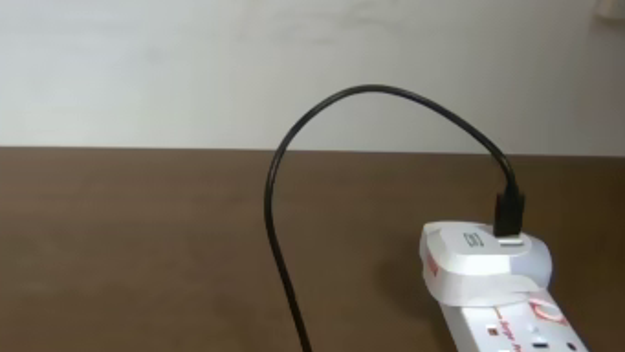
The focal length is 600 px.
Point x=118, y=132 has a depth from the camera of 60.7 cm.
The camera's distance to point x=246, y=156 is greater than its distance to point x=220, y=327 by 24.1 cm.
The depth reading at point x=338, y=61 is 59.8 cm.
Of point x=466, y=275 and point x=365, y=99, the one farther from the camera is point x=365, y=99.
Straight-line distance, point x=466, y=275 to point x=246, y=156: 30.6 cm.
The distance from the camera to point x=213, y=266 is 43.0 cm.
